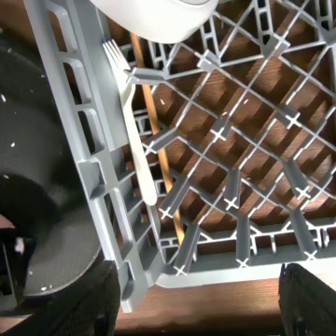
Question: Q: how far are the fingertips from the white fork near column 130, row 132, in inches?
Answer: 8.8in from the fingertips.

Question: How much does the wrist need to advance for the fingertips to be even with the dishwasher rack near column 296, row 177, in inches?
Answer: Roughly 6.2in.

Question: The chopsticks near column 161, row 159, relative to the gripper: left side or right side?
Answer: Easy: left.

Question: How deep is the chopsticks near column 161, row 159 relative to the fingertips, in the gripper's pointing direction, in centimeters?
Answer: 20.7cm forward.

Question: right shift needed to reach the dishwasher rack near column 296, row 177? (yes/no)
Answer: yes

